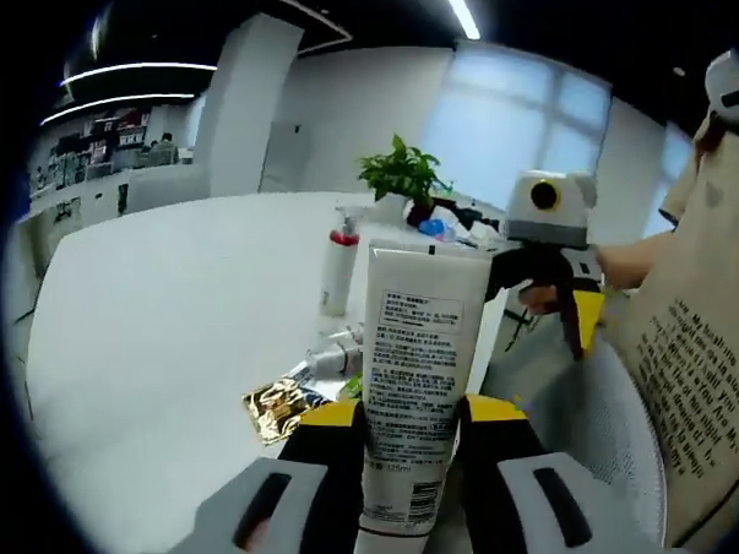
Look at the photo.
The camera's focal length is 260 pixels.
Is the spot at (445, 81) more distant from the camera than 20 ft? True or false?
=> false
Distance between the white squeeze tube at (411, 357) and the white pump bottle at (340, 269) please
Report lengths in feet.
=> 0.9 ft
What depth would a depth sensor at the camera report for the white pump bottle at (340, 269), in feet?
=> 1.2 ft
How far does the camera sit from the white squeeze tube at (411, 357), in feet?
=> 0.3 ft
